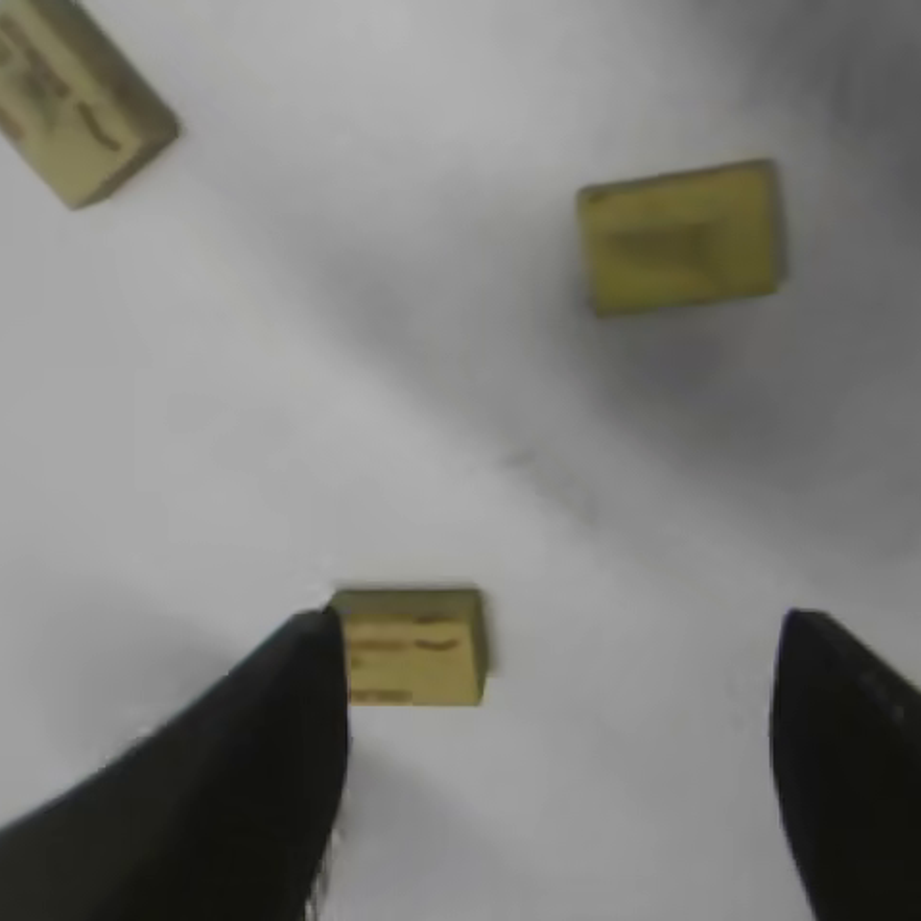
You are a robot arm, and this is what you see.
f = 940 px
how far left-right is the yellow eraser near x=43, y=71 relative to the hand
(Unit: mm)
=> The lateral offset of the yellow eraser near x=43, y=71 from the gripper fingertips is 86 mm left.
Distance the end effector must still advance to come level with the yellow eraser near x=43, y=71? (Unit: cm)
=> The approach-axis offset between the TCP and the yellow eraser near x=43, y=71 is 7.1 cm.
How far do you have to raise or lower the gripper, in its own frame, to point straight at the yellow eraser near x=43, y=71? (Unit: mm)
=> The up/down offset of the yellow eraser near x=43, y=71 from the tool axis, in the gripper's frame, is 74 mm up.
